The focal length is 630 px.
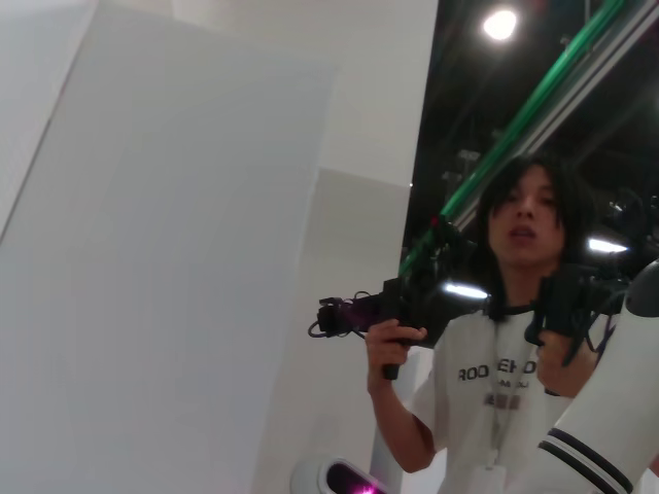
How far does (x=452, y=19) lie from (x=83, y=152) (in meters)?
2.498

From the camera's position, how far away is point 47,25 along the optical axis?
762 millimetres

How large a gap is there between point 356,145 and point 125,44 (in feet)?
3.064

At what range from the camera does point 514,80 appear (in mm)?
3067

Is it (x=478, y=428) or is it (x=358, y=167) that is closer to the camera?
(x=478, y=428)

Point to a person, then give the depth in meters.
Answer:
(515, 340), 1.096 meters

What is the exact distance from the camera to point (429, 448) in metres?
1.146

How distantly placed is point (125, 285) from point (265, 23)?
3.668ft

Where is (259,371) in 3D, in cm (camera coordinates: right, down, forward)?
(-8.1, 15.7, 81.2)

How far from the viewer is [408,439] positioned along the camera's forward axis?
110.4 centimetres

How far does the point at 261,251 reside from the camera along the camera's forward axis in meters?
0.838

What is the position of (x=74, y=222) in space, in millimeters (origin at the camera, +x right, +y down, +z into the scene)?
(-315, -34, 802)

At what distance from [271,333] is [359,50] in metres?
1.148

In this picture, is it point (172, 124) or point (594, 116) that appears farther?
point (594, 116)

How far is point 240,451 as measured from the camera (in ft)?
2.579

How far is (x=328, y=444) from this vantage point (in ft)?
5.535

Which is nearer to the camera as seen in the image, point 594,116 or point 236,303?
point 236,303

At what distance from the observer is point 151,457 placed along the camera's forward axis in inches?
30.17
